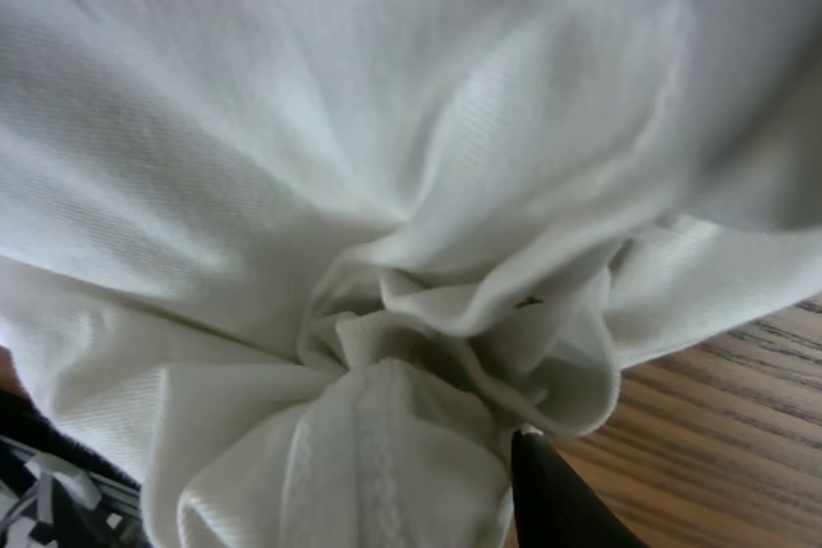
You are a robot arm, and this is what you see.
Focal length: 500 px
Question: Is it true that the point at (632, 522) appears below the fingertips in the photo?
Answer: Yes

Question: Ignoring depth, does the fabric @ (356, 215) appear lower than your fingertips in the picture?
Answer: No

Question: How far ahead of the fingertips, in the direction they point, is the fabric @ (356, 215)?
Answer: 3 cm

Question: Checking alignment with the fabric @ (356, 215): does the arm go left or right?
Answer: Left

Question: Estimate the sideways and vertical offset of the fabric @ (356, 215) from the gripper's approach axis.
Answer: 2 cm to the left, 4 cm up

